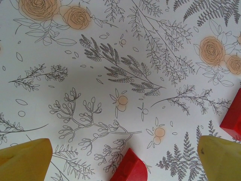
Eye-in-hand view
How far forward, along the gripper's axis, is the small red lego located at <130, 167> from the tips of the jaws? 0.9 inches.
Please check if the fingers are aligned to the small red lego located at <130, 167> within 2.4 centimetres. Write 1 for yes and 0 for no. 0
